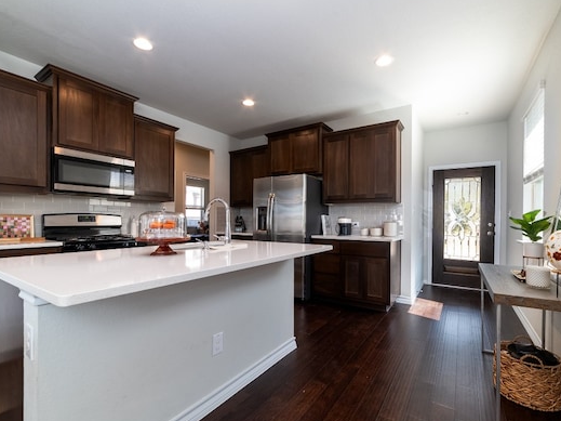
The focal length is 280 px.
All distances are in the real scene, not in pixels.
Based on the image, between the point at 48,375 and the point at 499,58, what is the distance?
155 inches

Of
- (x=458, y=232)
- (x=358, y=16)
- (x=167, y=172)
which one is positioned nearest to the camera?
(x=358, y=16)

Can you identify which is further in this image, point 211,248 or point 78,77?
point 78,77

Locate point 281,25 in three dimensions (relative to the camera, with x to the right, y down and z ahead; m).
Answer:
(0.02, -1.47, 2.25)

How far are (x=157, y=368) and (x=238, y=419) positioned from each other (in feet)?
1.86

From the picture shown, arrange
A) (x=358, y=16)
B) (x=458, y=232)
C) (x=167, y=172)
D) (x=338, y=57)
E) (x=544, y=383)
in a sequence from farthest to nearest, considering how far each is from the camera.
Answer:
(x=458, y=232)
(x=167, y=172)
(x=338, y=57)
(x=358, y=16)
(x=544, y=383)

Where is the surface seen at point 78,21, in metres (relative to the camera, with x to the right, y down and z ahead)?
(-1.57, -1.47, 2.26)

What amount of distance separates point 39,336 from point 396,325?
297 cm

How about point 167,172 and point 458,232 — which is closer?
point 167,172

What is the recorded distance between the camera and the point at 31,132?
2.69 m

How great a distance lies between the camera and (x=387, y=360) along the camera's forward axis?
86.6 inches

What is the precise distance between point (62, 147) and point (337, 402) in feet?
10.7

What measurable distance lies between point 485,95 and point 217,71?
3257 mm

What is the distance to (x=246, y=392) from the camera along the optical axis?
5.94 ft

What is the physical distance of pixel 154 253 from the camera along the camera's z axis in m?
1.74

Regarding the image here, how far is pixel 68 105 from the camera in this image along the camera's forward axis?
285 cm

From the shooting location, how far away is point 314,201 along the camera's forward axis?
4099 millimetres

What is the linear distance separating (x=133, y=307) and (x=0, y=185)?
2216 mm

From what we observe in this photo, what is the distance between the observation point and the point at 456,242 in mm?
4617

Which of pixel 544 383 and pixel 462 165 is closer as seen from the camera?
pixel 544 383

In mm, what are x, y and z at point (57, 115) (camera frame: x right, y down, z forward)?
(-2143, -915, 2783)

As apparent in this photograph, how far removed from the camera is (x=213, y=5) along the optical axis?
6.78 ft

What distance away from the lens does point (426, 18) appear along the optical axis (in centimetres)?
212
